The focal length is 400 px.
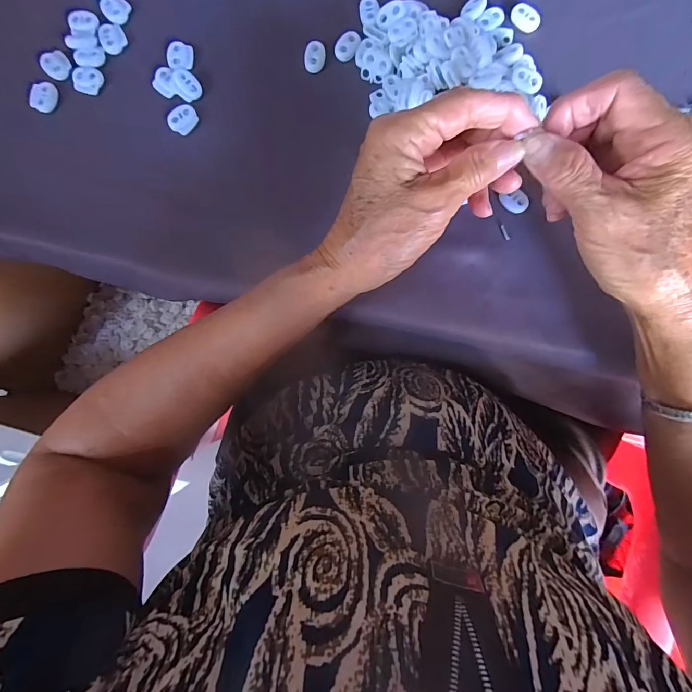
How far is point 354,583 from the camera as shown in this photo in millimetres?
177

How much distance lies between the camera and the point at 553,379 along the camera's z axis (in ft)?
1.078

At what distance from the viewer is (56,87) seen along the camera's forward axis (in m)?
0.309

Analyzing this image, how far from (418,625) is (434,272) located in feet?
0.705

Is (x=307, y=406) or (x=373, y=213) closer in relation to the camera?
(x=373, y=213)

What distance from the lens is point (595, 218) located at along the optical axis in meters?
0.201

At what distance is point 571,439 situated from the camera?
14.72 inches

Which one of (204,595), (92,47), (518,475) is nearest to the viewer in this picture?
(204,595)

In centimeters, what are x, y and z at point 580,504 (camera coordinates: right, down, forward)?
(19.3, 13.0, 32.6)

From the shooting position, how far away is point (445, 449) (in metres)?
0.266

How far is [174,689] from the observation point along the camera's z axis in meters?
0.147

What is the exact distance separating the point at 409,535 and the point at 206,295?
0.788 ft

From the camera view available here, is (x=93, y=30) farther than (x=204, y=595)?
Yes

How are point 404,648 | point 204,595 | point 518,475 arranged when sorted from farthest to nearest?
point 518,475
point 204,595
point 404,648

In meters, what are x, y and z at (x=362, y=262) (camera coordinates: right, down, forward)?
(0.009, -0.044, 0.212)

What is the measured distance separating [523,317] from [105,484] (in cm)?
30.5

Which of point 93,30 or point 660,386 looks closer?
point 660,386

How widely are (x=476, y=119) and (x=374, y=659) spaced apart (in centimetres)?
24.6

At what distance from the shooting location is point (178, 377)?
0.246 metres

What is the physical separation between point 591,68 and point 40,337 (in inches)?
34.78

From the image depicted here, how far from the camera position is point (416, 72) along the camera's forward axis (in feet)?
0.965

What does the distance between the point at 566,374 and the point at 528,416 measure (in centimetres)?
7.0

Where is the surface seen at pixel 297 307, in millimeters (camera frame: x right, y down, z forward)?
(-28, -22, 229)
